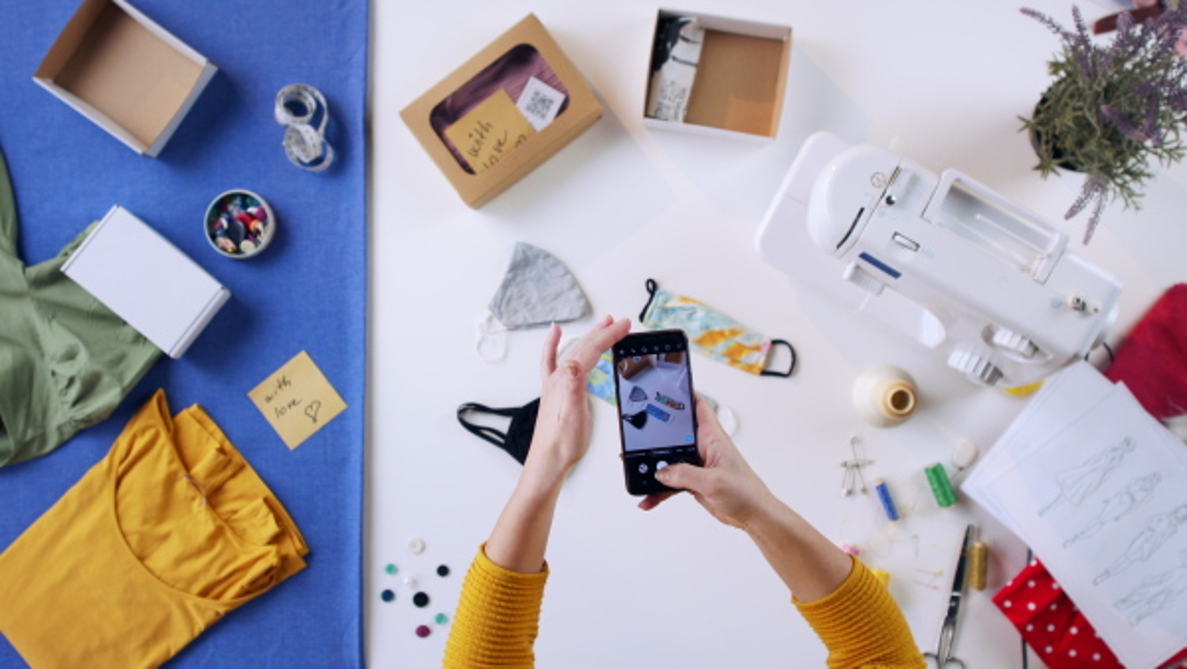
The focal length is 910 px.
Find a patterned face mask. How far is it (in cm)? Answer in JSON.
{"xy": [713, 331], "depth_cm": 96.9}
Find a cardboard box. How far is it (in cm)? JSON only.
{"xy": [485, 92], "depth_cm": 96.5}
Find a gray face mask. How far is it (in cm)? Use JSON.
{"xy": [529, 299], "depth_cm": 98.3}
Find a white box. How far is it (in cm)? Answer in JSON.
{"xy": [147, 282], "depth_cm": 99.4}
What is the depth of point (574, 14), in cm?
99.0
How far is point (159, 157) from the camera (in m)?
1.03
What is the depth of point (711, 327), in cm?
96.9
